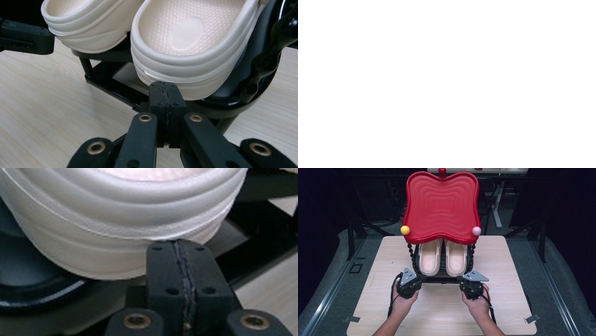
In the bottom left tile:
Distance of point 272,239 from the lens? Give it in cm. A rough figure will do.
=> Close to 29 cm.
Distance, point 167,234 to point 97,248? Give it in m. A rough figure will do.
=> roughly 0.02 m
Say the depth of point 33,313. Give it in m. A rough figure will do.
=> 0.14 m or so.
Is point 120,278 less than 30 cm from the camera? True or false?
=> True.
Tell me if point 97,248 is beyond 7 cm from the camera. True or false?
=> True.
